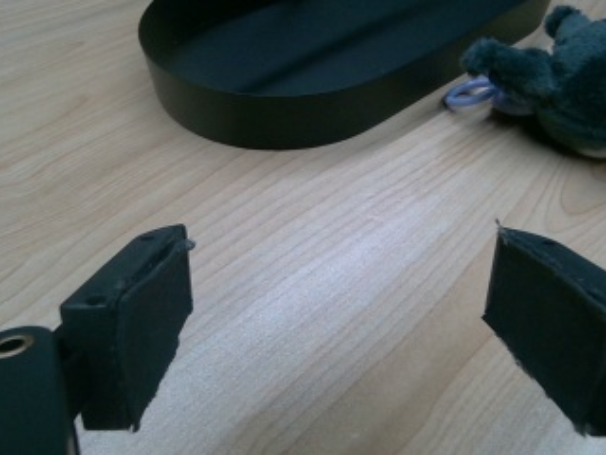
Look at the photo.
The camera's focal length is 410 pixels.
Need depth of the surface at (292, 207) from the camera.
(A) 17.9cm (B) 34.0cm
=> A
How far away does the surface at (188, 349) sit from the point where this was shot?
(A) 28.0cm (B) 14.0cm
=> B
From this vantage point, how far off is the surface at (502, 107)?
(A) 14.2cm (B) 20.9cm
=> B
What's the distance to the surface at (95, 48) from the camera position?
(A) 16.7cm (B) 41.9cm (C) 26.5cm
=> C
